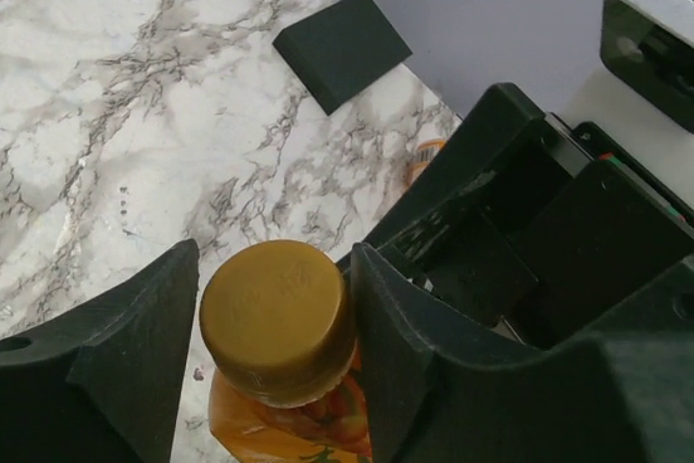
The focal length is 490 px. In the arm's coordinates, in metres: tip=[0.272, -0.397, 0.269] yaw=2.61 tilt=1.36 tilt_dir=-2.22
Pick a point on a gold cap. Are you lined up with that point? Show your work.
Gold cap: pixel (273, 317)
Spot straight below the gripper: (273, 253)
Error right in the image ≈ -0.009 m
Error up in the image ≈ -0.024 m
Image right, in the arm's axes = (cos(yaw), sin(yaw)) = (cos(2.61), sin(2.61)) = (-0.862, 0.507)
Image up, in the arm's axes = (-sin(yaw), cos(yaw)) = (-0.507, -0.862)
Move = error right × image right + error up × image up = -0.009 × (-0.862, 0.507) + (-0.024) × (-0.507, -0.862) = (0.020, 0.016) m
New position = tip + move = (0.272, -0.397) + (0.020, 0.016) = (0.292, -0.381) m
Distance to move = √(0.020² + 0.016²) = 0.026 m
Lined up (within 0.02 m)? 0.026 ≥ 0.02, so no
